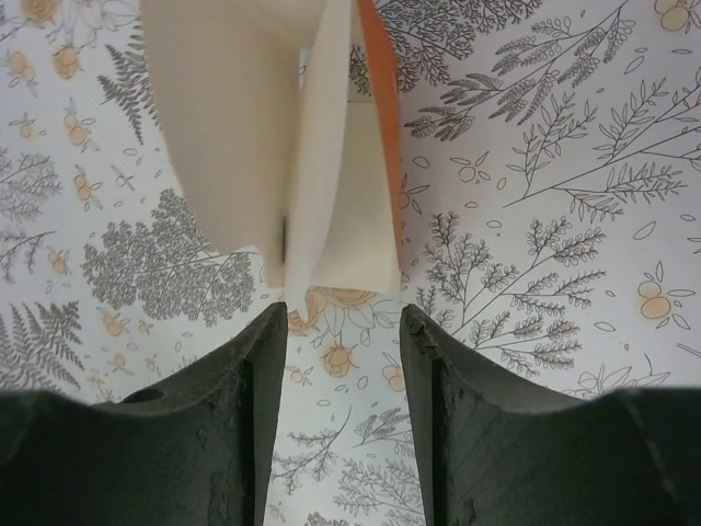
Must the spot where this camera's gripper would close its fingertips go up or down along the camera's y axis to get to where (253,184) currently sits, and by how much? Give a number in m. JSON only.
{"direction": "up", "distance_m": 0.051}

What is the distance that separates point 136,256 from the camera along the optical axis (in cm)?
28.4

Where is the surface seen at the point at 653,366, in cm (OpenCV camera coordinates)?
(15.5, 5.2, 21.6)

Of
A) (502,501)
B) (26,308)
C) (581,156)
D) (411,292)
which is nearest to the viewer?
(502,501)

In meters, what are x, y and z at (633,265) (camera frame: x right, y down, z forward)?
(0.140, 0.001, 0.208)

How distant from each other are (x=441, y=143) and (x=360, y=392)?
15.2 centimetres

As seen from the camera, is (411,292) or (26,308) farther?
(26,308)

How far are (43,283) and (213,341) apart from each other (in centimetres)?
14.2

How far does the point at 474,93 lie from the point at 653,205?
10.0cm

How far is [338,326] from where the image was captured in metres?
0.256

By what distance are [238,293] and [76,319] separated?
0.450ft

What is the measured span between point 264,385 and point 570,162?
0.181 meters

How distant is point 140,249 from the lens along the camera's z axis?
0.924 ft

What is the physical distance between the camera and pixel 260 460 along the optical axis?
3.99 inches

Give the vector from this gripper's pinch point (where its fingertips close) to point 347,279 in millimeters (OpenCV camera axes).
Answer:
(2, -9, 93)

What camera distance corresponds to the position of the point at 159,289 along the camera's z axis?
28.5cm

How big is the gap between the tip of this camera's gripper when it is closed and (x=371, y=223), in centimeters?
9.2

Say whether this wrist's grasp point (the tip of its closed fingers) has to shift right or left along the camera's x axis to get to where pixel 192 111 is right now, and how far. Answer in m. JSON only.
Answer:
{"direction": "left", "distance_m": 0.047}

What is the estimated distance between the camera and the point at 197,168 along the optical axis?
142 millimetres

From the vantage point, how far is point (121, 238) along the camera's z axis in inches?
11.19

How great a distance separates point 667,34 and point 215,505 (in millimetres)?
244

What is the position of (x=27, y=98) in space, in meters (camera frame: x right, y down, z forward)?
(-0.211, -0.110, 0.280)

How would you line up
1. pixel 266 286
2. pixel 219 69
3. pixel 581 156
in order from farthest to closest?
pixel 266 286 > pixel 581 156 > pixel 219 69

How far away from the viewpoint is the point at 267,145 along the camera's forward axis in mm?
190

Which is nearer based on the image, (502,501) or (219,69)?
(502,501)

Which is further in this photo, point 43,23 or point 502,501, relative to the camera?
point 43,23

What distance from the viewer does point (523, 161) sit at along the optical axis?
212mm
